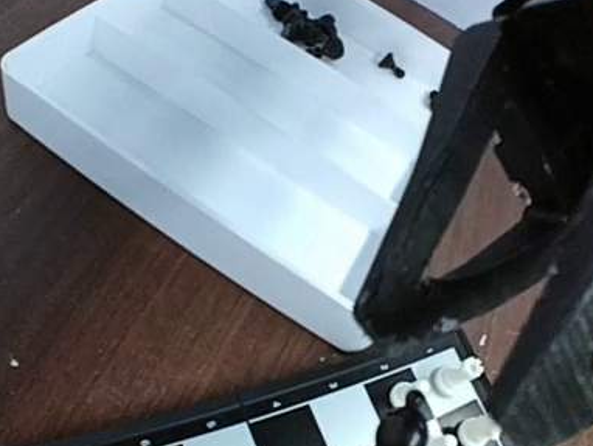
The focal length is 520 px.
[request] What's the additional depth of the spot at pixel column 215, row 53 compared with the spot at pixel column 438, row 145?
[reply] roughly 27.0 centimetres
[request] What's the 3D distance the spot at pixel column 215, row 53 to the spot at pixel column 438, row 145?
[reply] roughly 30.6 centimetres
[request] please estimate depth for the spot at pixel column 84, row 112
[reply] roughly 31.0 centimetres
[request] Need the farther of the spot at pixel column 287, row 80 and the spot at pixel column 50, row 345 from the camera.
[reply] the spot at pixel column 287, row 80
[request] I want the one farther from the camera, the spot at pixel column 294, row 218 or the spot at pixel column 570, row 423.
[reply] the spot at pixel column 294, row 218
